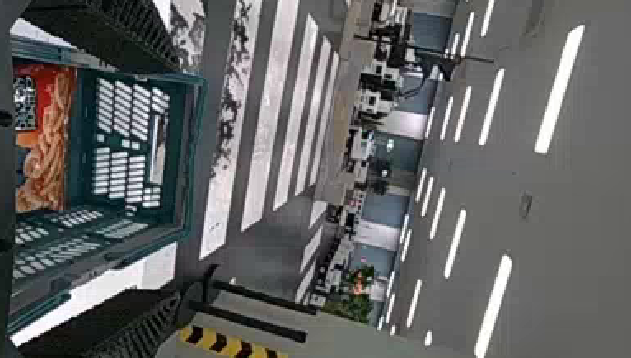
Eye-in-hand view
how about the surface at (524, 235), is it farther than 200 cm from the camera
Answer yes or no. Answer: yes
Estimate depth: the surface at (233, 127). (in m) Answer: 2.663 m
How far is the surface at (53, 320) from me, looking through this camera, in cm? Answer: 47.8 cm
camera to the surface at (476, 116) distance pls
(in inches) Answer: 269.4 in
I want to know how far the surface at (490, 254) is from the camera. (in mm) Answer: 4508 mm
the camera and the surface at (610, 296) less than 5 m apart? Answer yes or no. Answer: yes
